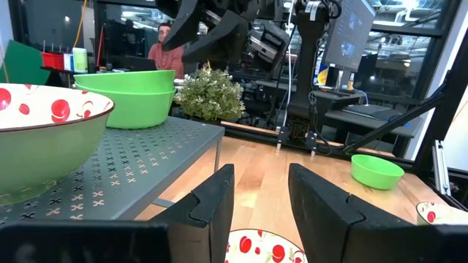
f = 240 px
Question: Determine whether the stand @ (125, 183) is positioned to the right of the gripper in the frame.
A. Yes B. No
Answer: B. No

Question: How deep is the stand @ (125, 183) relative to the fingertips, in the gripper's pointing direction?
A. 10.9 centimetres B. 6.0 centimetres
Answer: B. 6.0 centimetres

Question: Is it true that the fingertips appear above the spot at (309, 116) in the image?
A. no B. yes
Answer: A. no

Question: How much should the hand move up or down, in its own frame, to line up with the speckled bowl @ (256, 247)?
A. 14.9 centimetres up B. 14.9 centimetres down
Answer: B. 14.9 centimetres down

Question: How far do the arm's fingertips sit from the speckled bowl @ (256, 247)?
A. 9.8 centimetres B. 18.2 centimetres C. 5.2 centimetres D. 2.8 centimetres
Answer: B. 18.2 centimetres

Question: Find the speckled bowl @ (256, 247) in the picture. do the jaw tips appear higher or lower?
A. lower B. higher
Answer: B. higher

